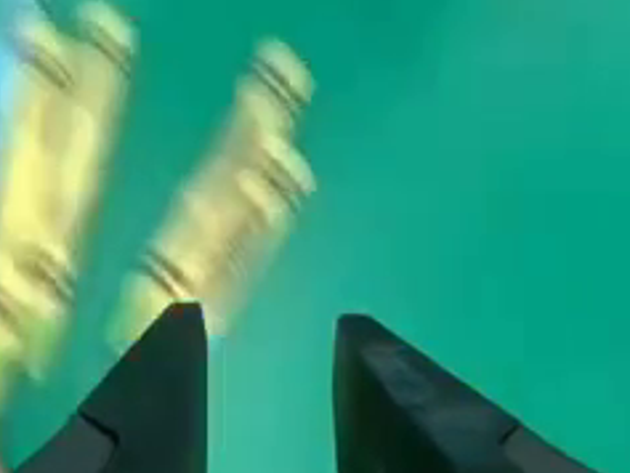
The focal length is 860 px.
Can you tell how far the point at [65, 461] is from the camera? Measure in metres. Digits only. 0.066
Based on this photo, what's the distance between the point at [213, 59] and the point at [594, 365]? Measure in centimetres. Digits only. 13.5
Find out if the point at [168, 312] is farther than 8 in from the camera no
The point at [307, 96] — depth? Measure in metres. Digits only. 0.246
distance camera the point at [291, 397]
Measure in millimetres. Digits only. 216
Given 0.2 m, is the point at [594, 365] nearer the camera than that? no
